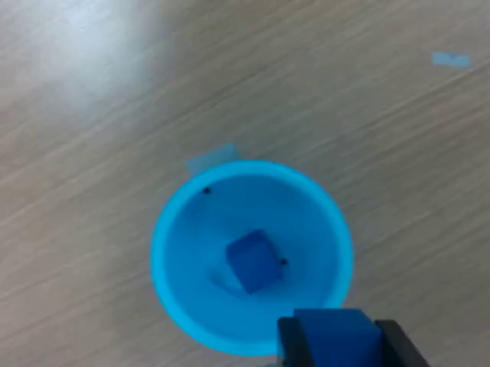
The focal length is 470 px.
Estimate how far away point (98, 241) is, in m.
0.301
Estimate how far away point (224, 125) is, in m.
0.292
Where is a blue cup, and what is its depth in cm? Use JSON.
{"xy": [239, 198], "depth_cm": 29.4}
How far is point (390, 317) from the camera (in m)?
0.316
